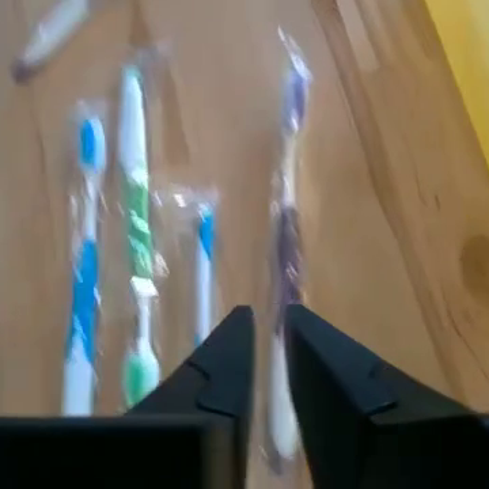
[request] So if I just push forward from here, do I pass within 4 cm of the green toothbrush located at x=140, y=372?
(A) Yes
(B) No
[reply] (B) No
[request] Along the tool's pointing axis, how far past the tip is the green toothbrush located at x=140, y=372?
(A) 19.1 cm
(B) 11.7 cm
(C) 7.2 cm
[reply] (C) 7.2 cm
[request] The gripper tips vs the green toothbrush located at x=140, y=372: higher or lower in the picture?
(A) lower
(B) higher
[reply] (B) higher
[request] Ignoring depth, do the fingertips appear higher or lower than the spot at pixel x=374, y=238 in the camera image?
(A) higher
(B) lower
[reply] (B) lower
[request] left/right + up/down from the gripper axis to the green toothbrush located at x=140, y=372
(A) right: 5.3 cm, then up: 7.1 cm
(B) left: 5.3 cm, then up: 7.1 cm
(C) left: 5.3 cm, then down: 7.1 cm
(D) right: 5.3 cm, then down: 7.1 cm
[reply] (C) left: 5.3 cm, then down: 7.1 cm
